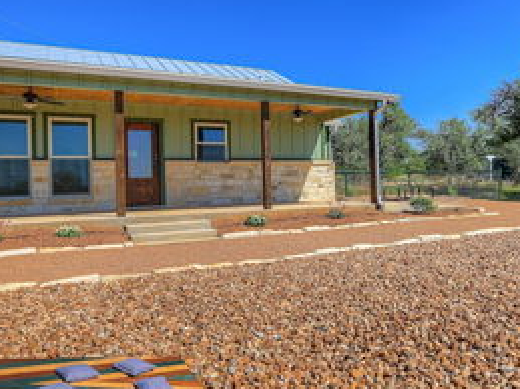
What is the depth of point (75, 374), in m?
2.05
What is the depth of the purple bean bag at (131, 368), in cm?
218.5
